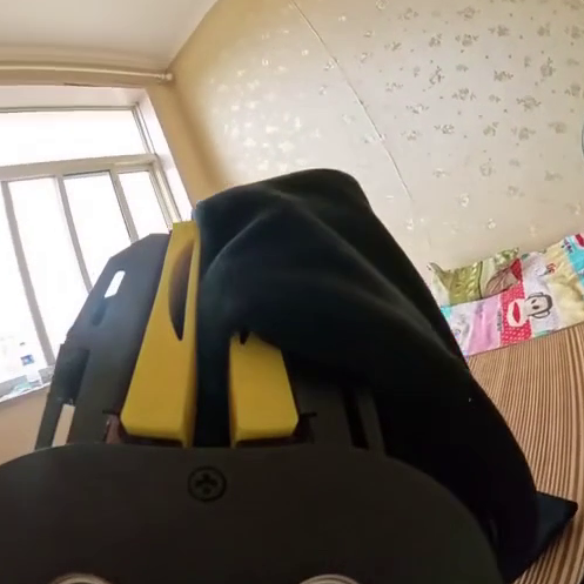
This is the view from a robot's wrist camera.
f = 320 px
Query: the depth at the surface at (x=155, y=154)? I need it in feet.
Result: 9.6 ft
Query: the depth at the surface at (x=13, y=421)? I need it in feet.
Result: 5.1 ft
Query: the depth at the surface at (x=89, y=128)? I need it in feet.
Result: 8.2 ft
Query: the depth at the surface at (x=433, y=91)? I need it in feet.
Result: 5.9 ft
Query: the depth at the surface at (x=54, y=283)? I need it in feet.
Result: 6.8 ft
Query: the depth at the surface at (x=67, y=94)? I need it in feet.
Result: 7.2 ft
